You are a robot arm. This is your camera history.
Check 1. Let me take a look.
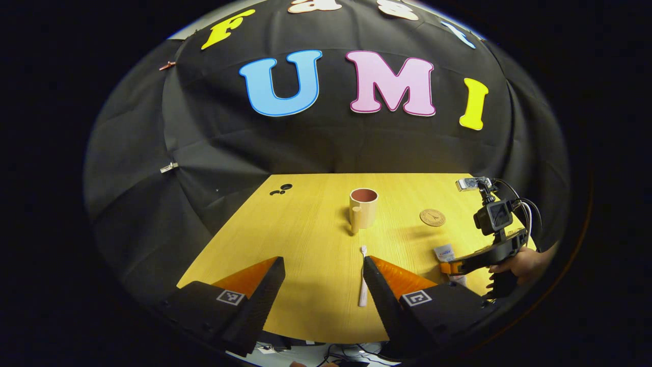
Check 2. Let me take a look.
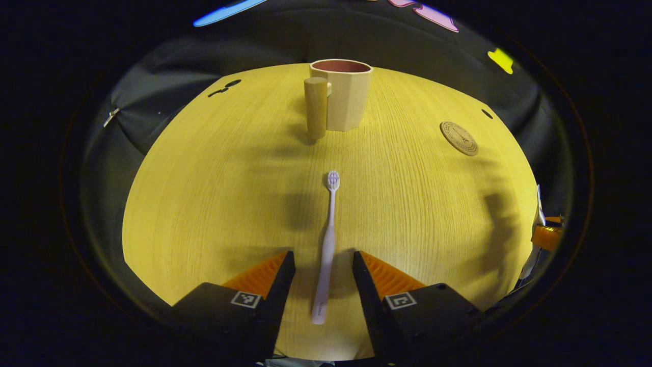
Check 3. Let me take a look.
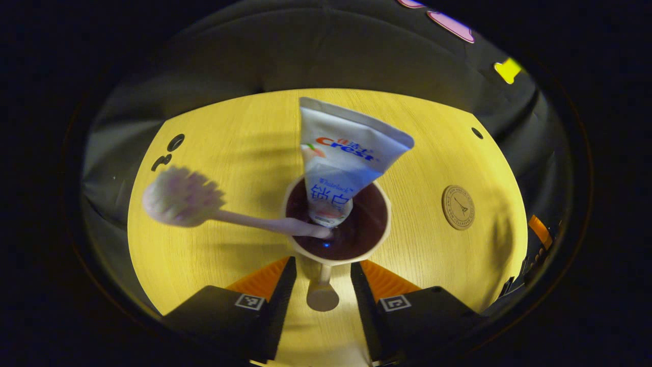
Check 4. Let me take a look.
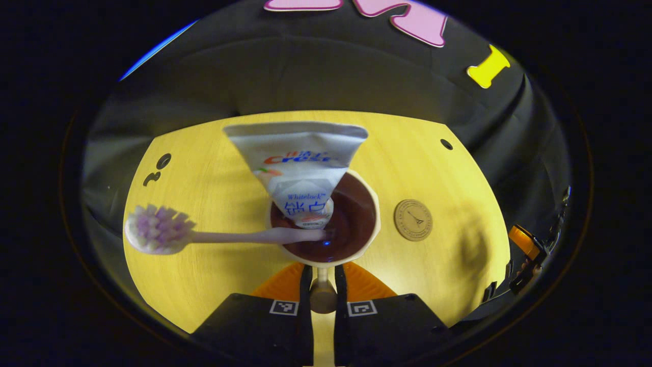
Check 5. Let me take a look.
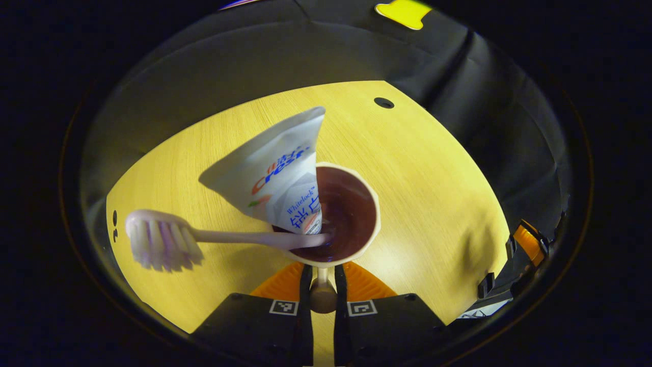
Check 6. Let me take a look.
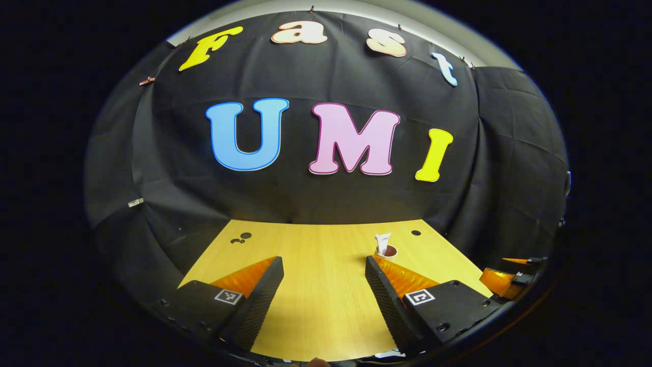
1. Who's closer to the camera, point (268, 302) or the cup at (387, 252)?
I'd say point (268, 302).
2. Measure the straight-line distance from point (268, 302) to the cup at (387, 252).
It's about 523 mm.
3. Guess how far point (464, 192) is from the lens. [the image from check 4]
Estimated at 329 mm.
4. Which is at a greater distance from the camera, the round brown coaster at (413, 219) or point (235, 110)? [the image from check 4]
Point (235, 110), it's more distant.
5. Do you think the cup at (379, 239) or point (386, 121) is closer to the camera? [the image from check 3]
The nearer one is the cup at (379, 239).
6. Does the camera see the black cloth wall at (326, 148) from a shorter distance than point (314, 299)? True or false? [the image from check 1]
False
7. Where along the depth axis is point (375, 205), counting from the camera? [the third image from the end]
Depth: 110 mm.
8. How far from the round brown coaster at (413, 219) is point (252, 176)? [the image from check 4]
Roughly 315 mm in a straight line.
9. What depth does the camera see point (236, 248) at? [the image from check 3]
Around 174 mm.
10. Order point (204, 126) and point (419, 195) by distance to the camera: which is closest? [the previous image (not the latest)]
It's point (419, 195).
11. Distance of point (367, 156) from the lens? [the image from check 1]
The depth is 687 mm.
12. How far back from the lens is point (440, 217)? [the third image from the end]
It's roughly 286 mm from the lens.
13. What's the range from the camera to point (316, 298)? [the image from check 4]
About 87 mm from the camera.
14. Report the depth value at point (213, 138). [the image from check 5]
Depth: 252 mm.
